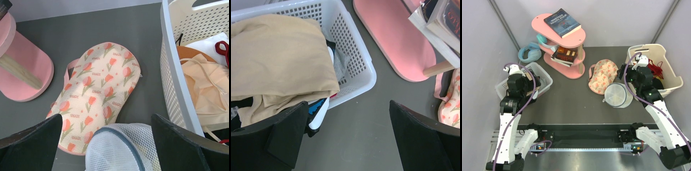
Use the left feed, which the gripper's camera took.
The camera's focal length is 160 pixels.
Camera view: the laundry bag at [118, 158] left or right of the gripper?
right
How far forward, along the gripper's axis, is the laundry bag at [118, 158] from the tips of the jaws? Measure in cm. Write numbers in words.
two centimetres
